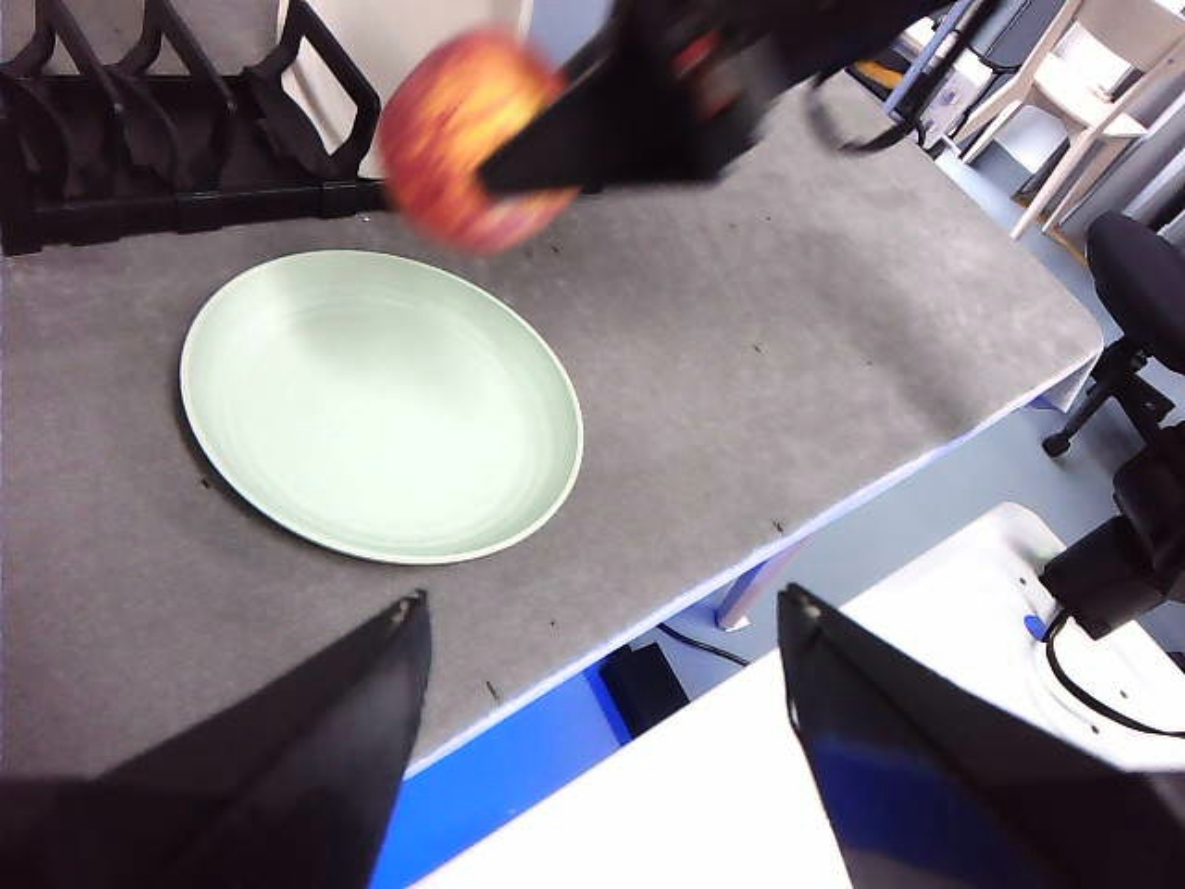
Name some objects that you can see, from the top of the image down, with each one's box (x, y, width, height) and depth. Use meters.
black dish rack: [0, 0, 387, 256]; 0.463 m
light green plate: [181, 250, 402, 313]; 0.437 m
white table: [418, 504, 767, 385]; 0.397 m

